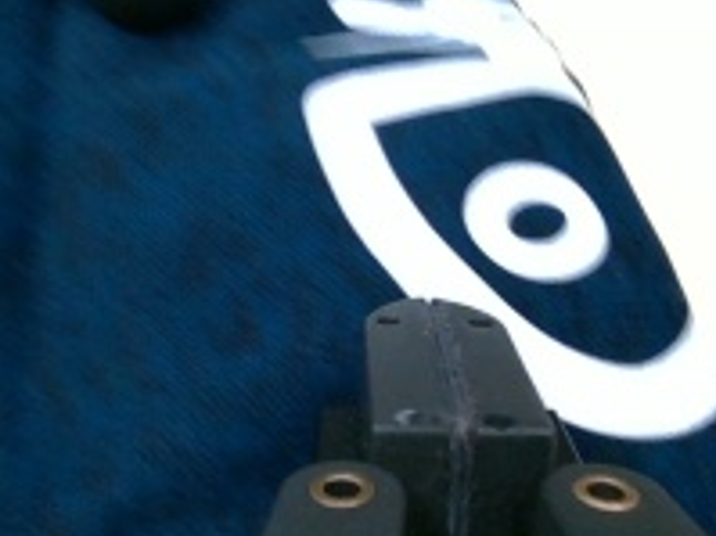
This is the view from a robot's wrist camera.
- nearest pick (the point at column 671, row 232, the point at column 624, row 30): the point at column 671, row 232
- relative depth the point at column 696, row 55 wrt the point at column 419, row 519: 0.14m
- camera range to the point at column 487, row 519: 0.08m
